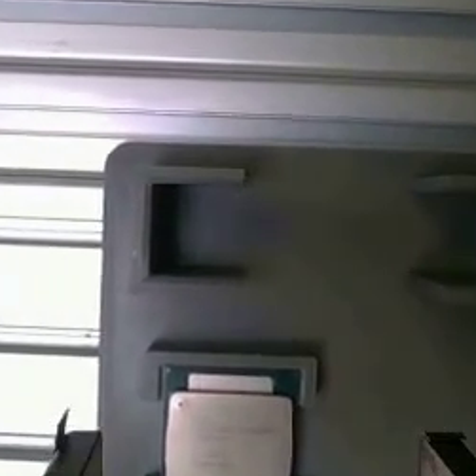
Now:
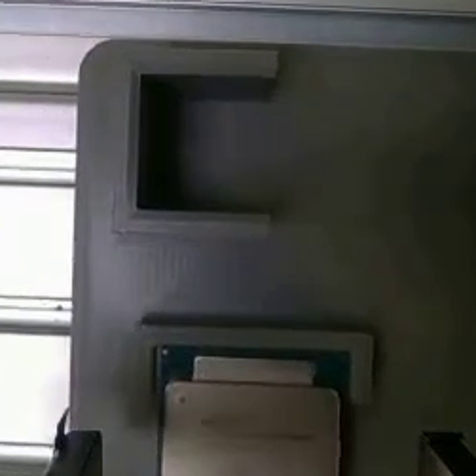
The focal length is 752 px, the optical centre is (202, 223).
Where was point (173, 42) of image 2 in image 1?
[175, 144]
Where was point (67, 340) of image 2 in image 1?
[96, 360]
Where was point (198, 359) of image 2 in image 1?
[191, 375]
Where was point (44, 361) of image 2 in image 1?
[80, 375]
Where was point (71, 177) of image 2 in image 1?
[100, 240]
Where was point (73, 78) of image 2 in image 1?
[101, 169]
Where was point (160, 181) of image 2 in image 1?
[164, 250]
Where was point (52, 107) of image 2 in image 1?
[86, 188]
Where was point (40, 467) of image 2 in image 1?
hidden
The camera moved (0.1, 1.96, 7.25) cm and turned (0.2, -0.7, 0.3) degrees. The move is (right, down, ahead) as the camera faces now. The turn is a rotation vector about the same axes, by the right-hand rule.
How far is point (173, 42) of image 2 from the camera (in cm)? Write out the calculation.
Same point in image 1: (175, 144)
Lens distortion: small
With the camera's turn undone = (175, 144) rotated by (-0.2, 0.7, -0.3) degrees = (184, 147)
Shift in y = 147 - 42 = 105 px
Pixels from centre = 147 - 223 = -76 px
Depth = (focal length * move down - pixels from centre * move ahead) / shift = (752 * 1.96 - (-76) * 7.25) / 105 = (1473.92 - (-551)) / 105 = 2024.92 / 105 = 19.3 cm
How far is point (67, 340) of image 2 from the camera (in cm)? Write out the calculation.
Same point in image 1: (96, 360)
Lens distortion: small
With the camera's turn undone = (96, 360) rotated by (-0.2, 0.7, -0.3) degrees = (106, 363)
Shift in x = 106 - 67 = 39 px
Pixels from centre = 106 - 202 = -96 px
Depth = (focal length * move right - pixels from centre * move ahead) / shift = (752 * 0.1 - (-96) * 7.25) / 39 = (75.2 - (-696)) / 39 = 771.2 / 39 = 19.8 cm
